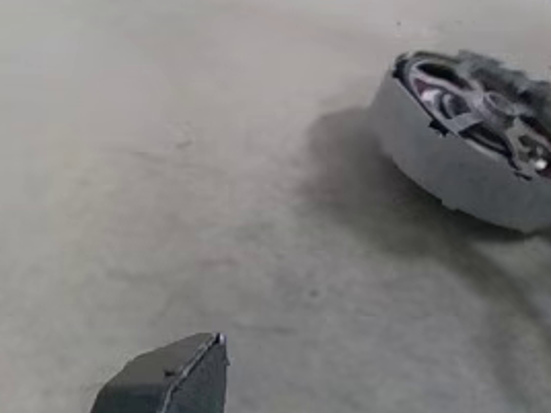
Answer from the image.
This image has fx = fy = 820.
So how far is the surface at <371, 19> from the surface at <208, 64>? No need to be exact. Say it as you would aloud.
twelve centimetres
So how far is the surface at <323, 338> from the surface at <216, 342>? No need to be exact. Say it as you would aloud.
thirteen centimetres
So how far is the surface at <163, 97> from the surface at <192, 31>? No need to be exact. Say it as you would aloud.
six centimetres
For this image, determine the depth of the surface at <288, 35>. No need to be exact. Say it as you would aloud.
forty-one centimetres
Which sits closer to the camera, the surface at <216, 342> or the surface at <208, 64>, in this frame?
the surface at <216, 342>
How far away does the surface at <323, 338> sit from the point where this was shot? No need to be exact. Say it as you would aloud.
twenty-three centimetres
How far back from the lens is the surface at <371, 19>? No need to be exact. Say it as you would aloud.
forty-five centimetres
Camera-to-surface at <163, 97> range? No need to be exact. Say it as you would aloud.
thirty-three centimetres
